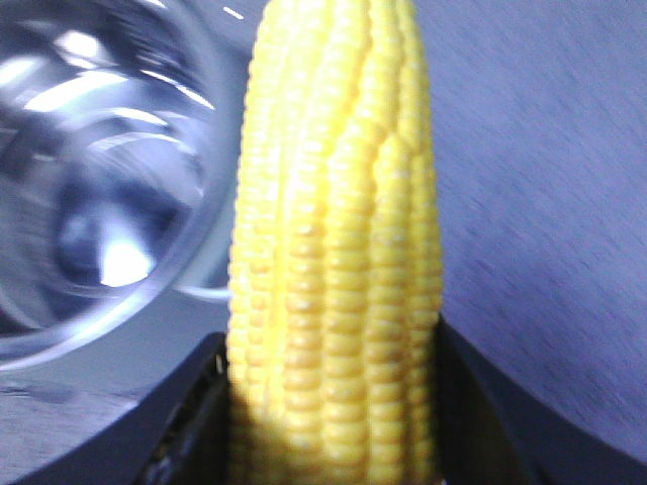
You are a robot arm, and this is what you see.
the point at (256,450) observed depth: 8.5 cm
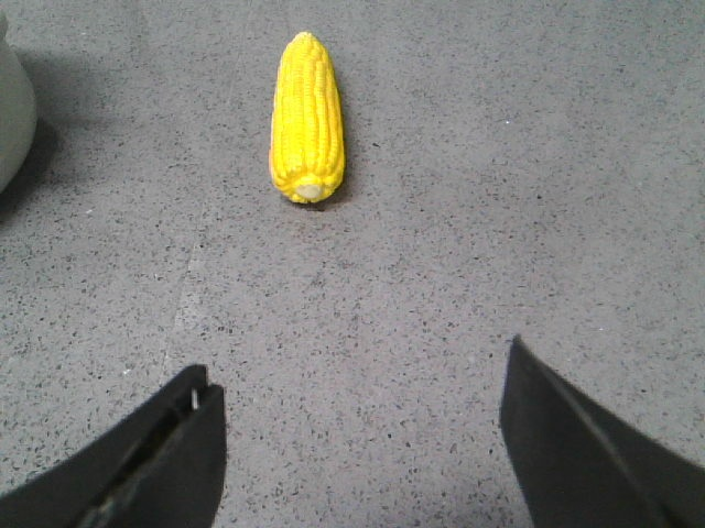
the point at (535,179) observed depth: 39.6 cm
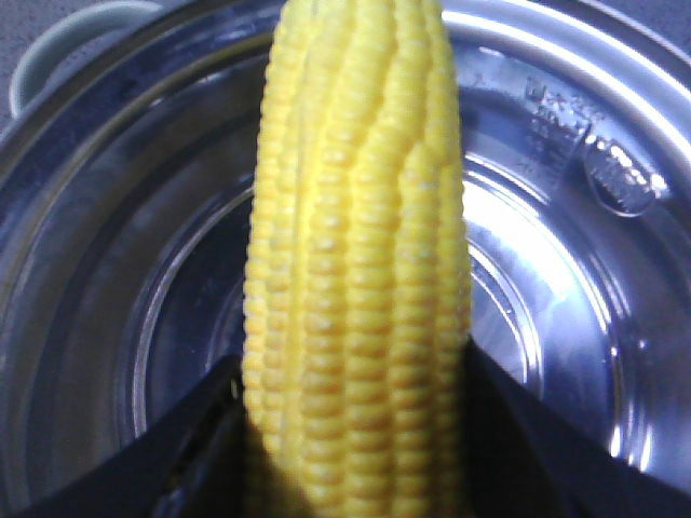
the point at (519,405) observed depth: 8.3 cm
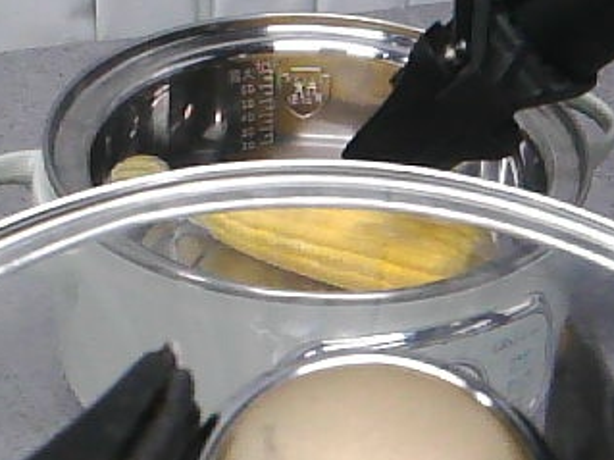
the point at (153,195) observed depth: 19.4 cm
